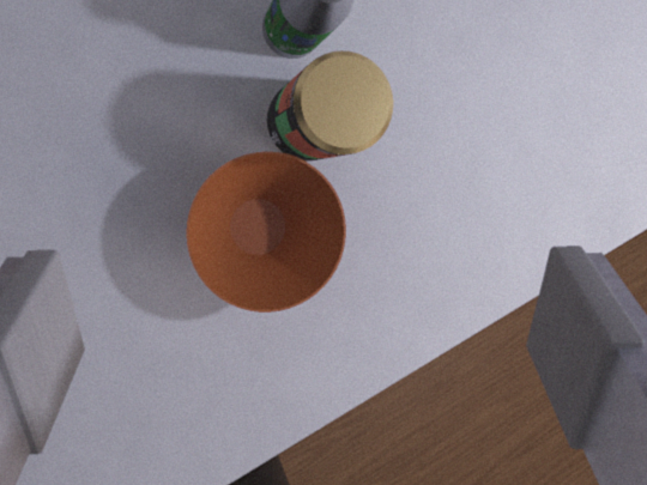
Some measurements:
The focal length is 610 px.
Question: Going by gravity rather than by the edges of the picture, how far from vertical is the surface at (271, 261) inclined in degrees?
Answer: 34°.

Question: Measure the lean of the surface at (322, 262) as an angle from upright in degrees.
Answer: 28°.

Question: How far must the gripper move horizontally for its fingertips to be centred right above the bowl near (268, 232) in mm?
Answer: 42mm.

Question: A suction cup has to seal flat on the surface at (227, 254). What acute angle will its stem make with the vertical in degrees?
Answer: 57°.

